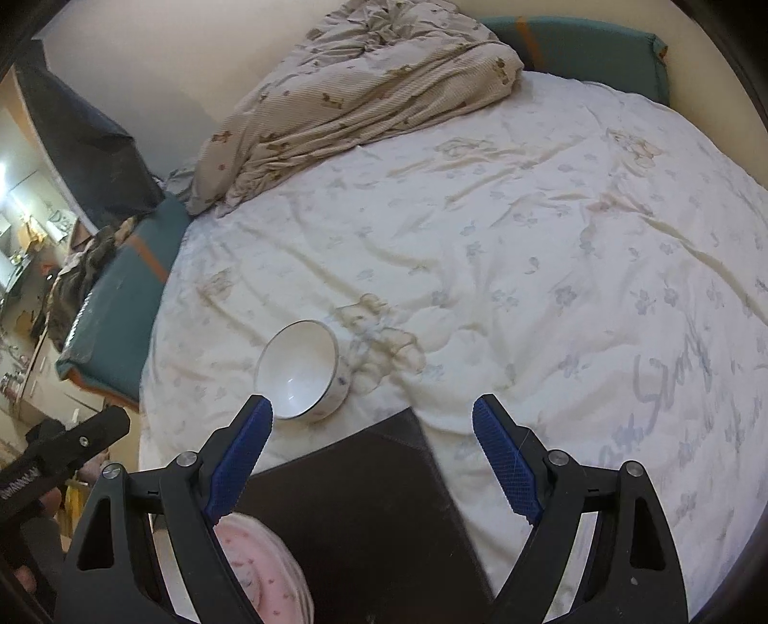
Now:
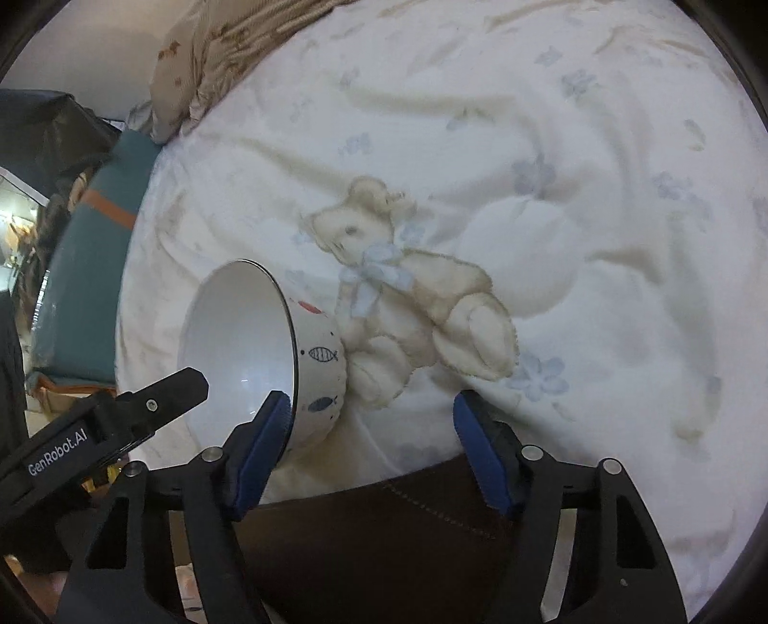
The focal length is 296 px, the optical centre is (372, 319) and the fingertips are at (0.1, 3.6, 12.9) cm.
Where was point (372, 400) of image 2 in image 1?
[362, 392]
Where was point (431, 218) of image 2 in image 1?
[396, 314]
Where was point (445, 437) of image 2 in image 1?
[396, 403]
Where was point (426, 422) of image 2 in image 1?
[387, 398]
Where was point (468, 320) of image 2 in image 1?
[406, 353]
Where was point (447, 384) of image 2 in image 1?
[395, 381]
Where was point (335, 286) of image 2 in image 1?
[349, 342]
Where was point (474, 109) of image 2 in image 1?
[422, 266]
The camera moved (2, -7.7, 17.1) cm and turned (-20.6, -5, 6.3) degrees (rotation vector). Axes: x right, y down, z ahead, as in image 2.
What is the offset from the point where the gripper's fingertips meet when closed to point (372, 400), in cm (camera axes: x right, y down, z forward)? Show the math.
In image 1: (362, 392)
Lens distortion: small
Without the rotation = (362, 392) rotated by (20.6, 5, -6.3) degrees = (390, 283)
Shift in y = 283 - 400 = -117 px
Pixels from centre = 283 - 319 = -36 px
Depth = (focal length * move down - pixels from centre * move ahead) / shift = (296 * (-7.7) - (-36) * 17.1) / (-117) = (-2279.2 - (-615.6)) / (-117) = -1663.6 / (-117) = 14.2 cm
Right of the camera = (x - centre x) * depth / focal length = (372 - 372) * 14.2 / 296 = 0.0 cm
Down from the camera = (y - centre y) * depth / focal length = (400 - 319) * 14.2 / 296 = 3.9 cm
Offset = (right, down, depth) - fingertips = (0.0, 3.9, 14.2) - (0.1, 3.6, 12.9) = (-0.1, 0.3, 1.3) cm
Between the fingers? maybe
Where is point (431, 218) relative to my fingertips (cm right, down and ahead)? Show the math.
In image 1: (396, 314)
Lens distortion: too large to triangulate
Estimated depth ~ 12.9 cm
Right of the camera ~ 2.7 cm
Down from the camera ~ -4.7 cm
Offset = (right, down, depth) - fingertips = (2.7, -4.7, 12.9) - (0.1, 3.6, 12.9) = (2.6, -8.3, 0.0) cm
Between the fingers? no
